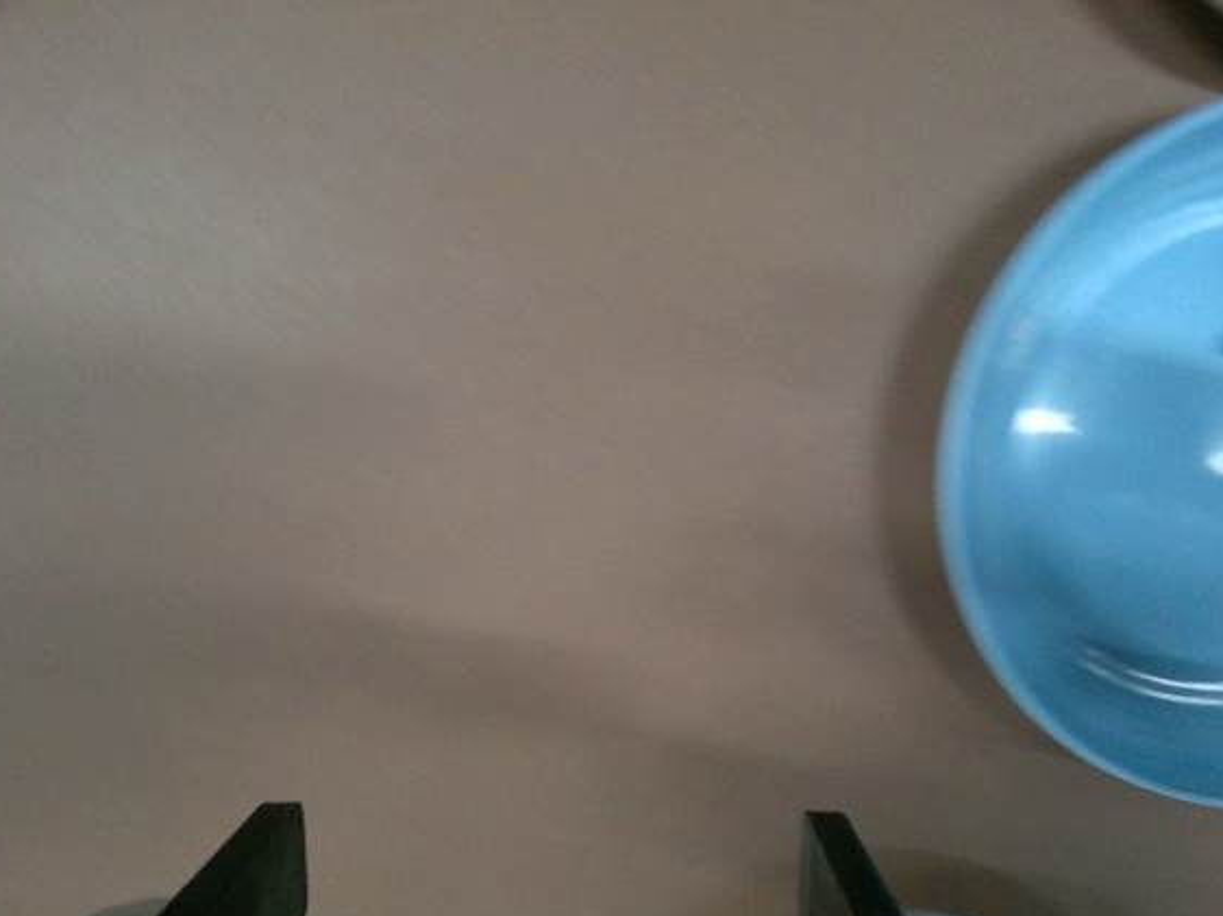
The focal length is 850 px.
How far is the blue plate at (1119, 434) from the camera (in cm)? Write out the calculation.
Actual size ≈ 17.3 cm
Opposite edges: (1117, 155), (1117, 773)
Size in pixels = 773 - 155 = 618 px
Distance from the camera = focal length * actual size / size in pixels = 850 * 17.3 / 618 = 23.8 cm
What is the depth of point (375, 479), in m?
0.256
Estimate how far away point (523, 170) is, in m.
0.244
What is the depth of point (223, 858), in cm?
12.7
